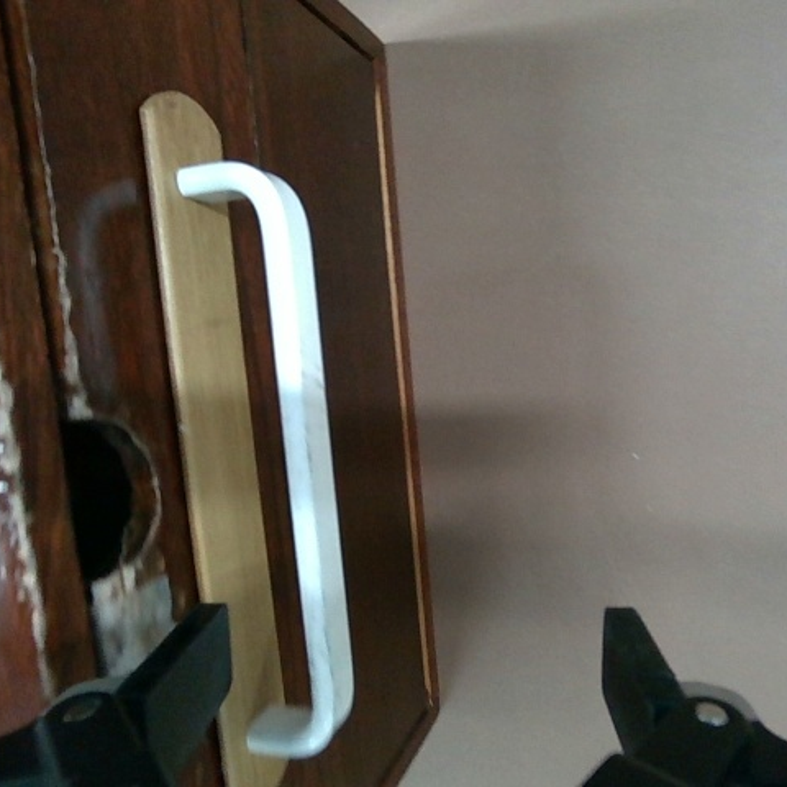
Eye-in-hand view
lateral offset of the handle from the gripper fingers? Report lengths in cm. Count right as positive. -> -3.7
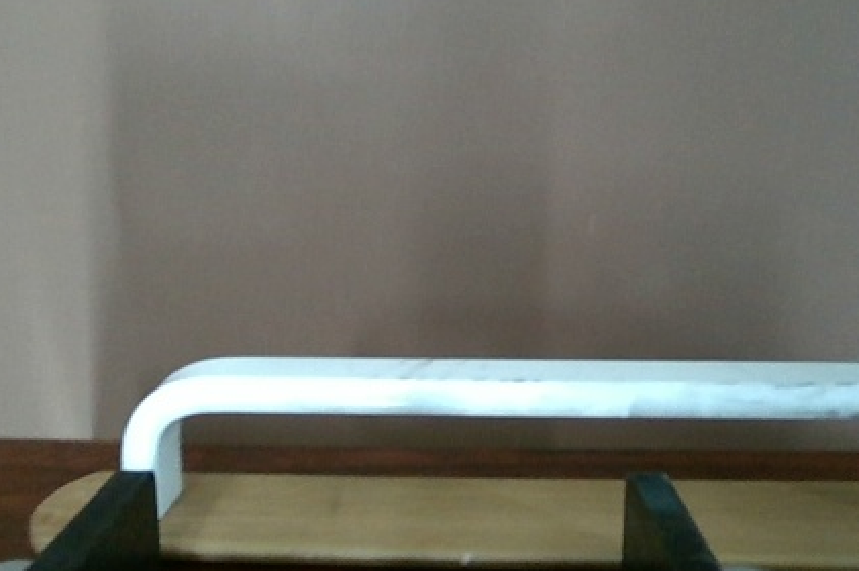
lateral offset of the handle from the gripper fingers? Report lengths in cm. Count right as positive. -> -3.5
